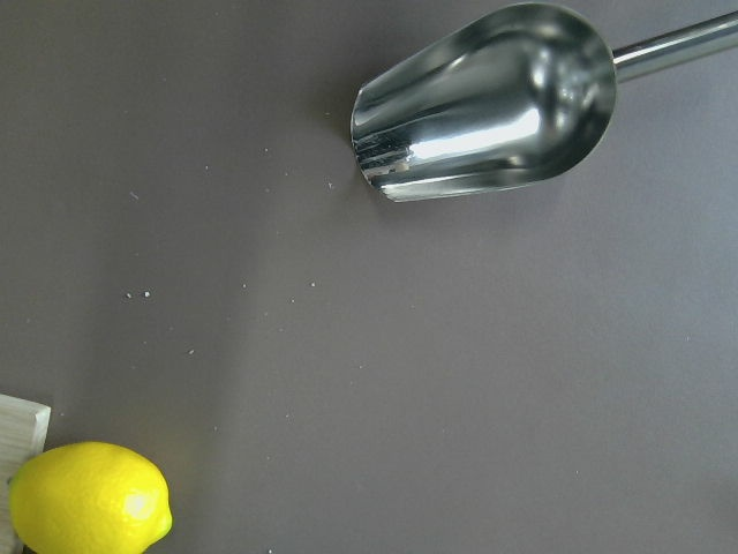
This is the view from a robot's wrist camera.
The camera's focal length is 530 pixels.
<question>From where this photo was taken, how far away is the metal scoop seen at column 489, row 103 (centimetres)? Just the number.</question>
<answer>31.1</answer>
